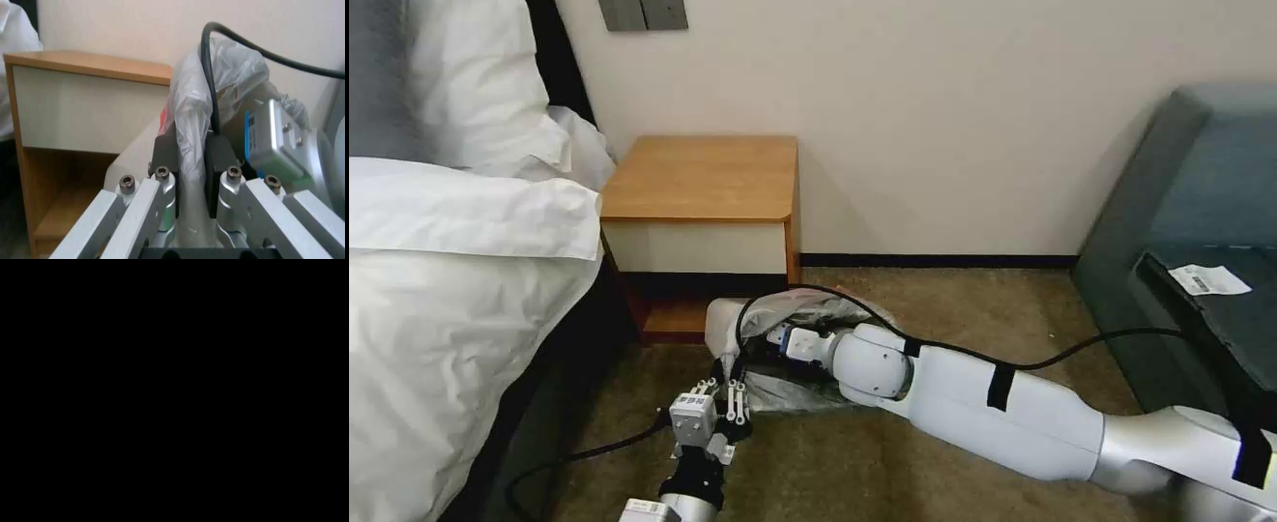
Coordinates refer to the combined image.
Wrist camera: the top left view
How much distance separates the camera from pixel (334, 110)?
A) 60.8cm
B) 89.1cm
B)
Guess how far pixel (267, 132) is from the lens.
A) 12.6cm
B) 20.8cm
A)
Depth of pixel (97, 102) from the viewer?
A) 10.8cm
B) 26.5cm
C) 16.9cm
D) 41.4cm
D)
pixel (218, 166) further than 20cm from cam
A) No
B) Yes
A)
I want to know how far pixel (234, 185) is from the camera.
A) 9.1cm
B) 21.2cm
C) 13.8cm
A)
